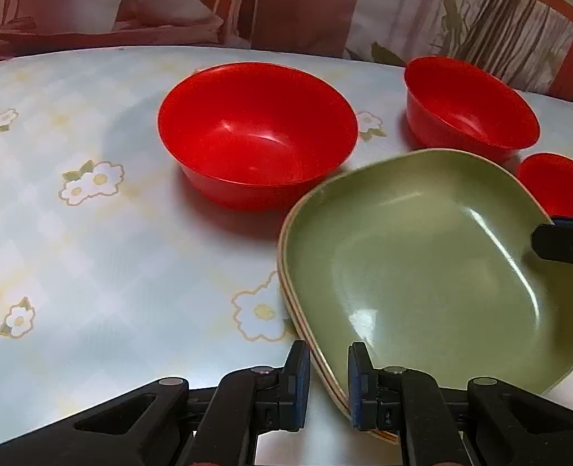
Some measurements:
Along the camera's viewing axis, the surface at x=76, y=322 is 0.186 m out.
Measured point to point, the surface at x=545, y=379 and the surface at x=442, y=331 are 0.055 m apart.
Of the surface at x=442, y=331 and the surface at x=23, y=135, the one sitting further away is the surface at x=23, y=135.
